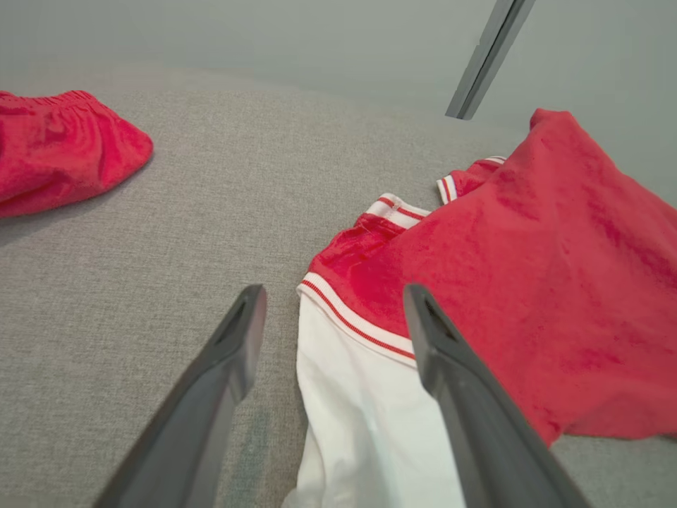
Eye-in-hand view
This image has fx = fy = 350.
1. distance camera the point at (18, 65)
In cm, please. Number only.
36.2
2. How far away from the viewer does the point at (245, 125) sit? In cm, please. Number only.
32.3
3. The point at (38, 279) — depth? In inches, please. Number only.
7.5
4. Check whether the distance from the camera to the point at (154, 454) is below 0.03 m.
no
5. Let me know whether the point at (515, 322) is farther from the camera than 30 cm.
no
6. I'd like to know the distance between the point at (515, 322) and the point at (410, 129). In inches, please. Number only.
10.2
